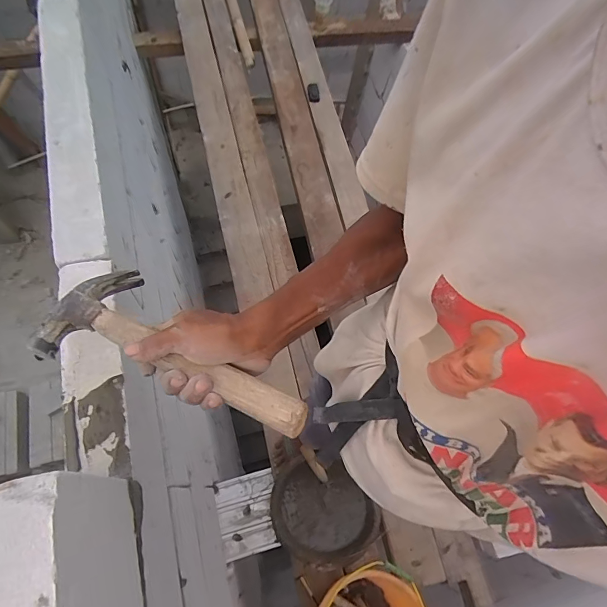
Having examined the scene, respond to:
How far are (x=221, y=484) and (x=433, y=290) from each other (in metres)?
1.239

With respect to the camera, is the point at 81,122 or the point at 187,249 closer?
the point at 81,122

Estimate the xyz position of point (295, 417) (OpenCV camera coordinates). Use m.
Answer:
(-0.008, 0.105, 0.368)

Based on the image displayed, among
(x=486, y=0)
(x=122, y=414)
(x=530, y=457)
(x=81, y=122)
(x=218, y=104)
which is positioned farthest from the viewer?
(x=218, y=104)

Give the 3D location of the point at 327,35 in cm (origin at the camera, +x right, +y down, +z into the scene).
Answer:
(11.7, -137.0, 211.0)

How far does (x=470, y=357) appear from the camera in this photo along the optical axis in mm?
258

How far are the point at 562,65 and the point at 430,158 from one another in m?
0.098

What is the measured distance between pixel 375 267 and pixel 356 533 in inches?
35.90

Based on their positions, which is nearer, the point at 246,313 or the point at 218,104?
the point at 246,313

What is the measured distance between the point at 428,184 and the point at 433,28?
0.101 m

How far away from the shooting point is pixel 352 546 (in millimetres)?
1045

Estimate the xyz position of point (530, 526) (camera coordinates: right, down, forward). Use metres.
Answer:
(0.177, 0.176, 0.324)

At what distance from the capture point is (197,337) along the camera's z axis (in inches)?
14.55

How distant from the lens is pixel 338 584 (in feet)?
3.264

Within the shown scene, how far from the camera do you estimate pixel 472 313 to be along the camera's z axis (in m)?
0.256

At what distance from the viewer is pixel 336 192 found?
5.425ft

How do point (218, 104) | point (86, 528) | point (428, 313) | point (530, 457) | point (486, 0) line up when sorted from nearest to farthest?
point (486, 0), point (530, 457), point (428, 313), point (86, 528), point (218, 104)

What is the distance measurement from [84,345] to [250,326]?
0.258m

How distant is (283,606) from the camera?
86.80 inches

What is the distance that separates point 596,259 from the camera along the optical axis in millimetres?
175

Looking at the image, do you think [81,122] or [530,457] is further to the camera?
[81,122]

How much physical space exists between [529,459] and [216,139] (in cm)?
180.0

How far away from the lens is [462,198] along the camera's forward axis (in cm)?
23.6
